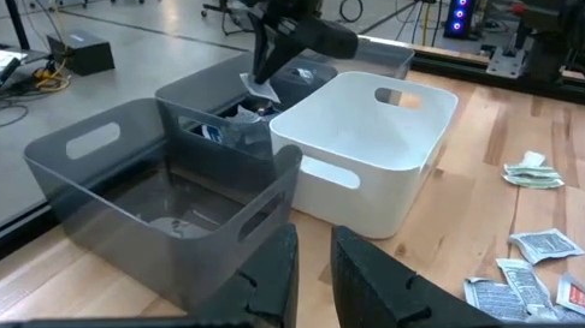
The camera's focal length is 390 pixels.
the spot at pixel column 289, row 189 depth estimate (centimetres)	32.8
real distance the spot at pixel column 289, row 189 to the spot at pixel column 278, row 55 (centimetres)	20.5
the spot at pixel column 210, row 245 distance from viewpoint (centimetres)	25.1
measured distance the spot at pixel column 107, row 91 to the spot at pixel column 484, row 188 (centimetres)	288.6
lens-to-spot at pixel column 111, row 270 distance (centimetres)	31.8
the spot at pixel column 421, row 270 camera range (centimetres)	33.2
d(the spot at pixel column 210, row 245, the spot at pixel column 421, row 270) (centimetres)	18.6
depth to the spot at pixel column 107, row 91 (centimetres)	280.4
